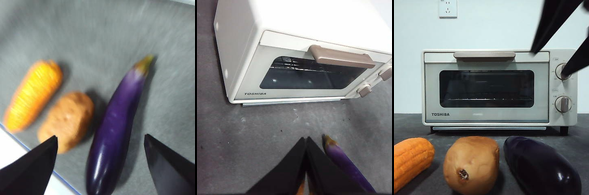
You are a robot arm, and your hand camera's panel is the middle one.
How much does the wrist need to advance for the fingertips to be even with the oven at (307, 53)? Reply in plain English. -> 7.3 inches or so.
